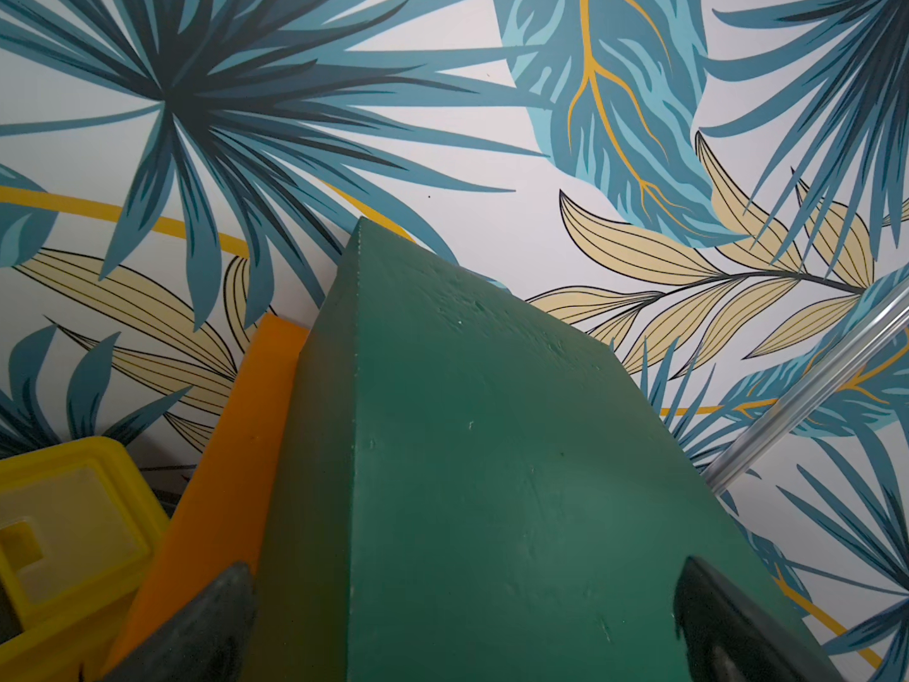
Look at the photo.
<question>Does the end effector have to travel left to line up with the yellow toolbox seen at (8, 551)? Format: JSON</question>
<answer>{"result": true}</answer>
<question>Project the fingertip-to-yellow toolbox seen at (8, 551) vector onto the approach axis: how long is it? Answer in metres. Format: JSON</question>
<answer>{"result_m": 0.141}</answer>
